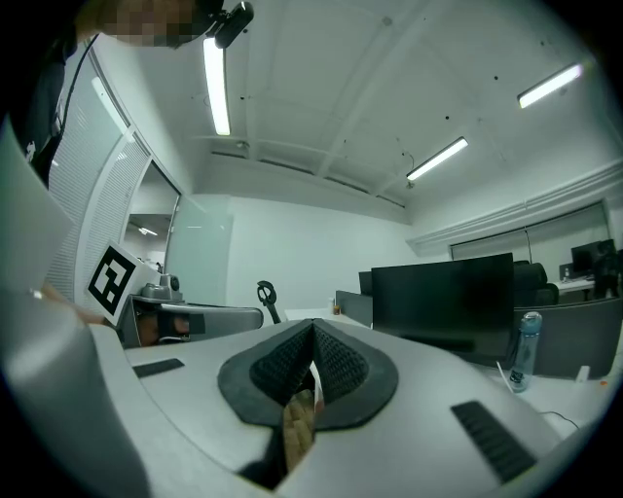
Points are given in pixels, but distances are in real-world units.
Measured point to point, the point at (362, 218) and the point at (247, 176) are 263 centimeters apart.
From the lens, the point at (219, 156) is about 254 centimeters away.
The point at (274, 147) is at a depth of 269 centimeters.
Relative to the camera, the point at (254, 188) sits at a depth of 261 centimeters.
Comparing how far the point at (362, 218) and the point at (249, 222) are from the camera, the nearer is the point at (249, 222).
The point at (302, 266) is at a depth of 250 centimeters.
